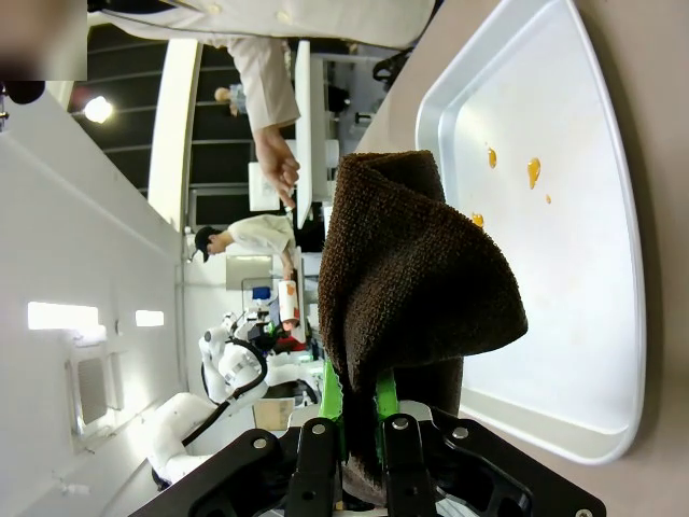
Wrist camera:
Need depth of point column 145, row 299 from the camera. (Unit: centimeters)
I'd estimate 405.4 cm.
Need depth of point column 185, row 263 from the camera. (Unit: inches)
Roughly 214.4 in from the viewpoint.
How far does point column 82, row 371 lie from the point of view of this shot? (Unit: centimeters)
Point column 82, row 371 sits about 240.9 cm away.
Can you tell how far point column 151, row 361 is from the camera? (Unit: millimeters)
Roughly 3980 mm.
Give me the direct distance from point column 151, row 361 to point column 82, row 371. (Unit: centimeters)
That's roughly 161.2 cm.
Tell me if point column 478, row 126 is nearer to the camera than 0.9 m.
Yes
